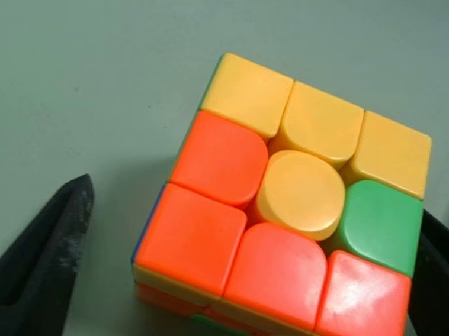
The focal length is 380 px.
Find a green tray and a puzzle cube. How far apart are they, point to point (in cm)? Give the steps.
Green tray: at (2, 89), depth ≈ 13.9 cm
Puzzle cube: at (276, 249), depth ≈ 7.5 cm
Gap across the image ≈ 10.1 cm
Depth gap = 13.9 - 7.5 = 6.4 cm
Total distance = sqrt(gap across the image^2 + depth gap^2) = sqrt(10.1^2 + 6.4^2) = 12.0 cm
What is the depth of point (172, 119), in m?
0.145
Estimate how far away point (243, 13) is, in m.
0.168
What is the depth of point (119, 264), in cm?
12.4
